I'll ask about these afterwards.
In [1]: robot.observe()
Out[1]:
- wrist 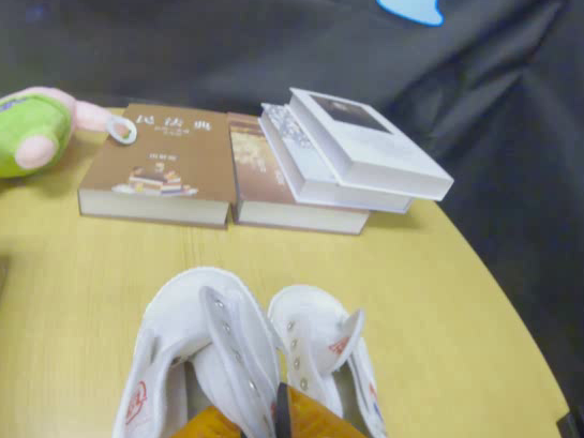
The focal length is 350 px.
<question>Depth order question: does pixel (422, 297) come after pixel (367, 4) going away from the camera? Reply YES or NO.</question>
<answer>NO.</answer>
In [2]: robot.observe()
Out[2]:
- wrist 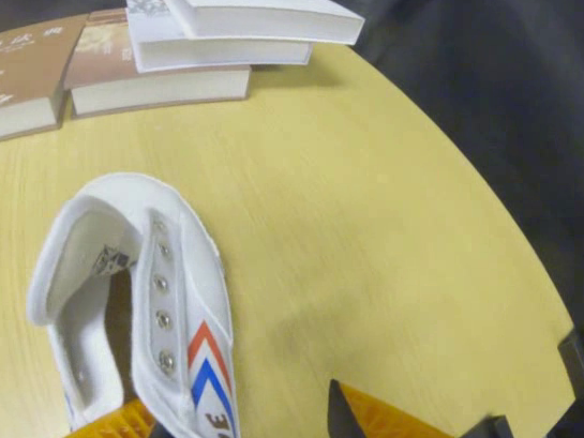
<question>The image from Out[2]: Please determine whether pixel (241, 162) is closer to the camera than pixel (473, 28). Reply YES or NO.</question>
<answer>YES.</answer>
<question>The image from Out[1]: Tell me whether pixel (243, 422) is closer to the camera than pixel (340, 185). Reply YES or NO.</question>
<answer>YES.</answer>
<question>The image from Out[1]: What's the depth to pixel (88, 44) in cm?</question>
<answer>58.0 cm.</answer>
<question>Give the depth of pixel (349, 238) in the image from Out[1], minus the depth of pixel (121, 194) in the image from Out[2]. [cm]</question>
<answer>26.5 cm.</answer>
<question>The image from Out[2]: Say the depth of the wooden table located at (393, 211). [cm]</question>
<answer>29.0 cm.</answer>
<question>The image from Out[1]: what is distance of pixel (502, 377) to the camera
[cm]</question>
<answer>31.8 cm.</answer>
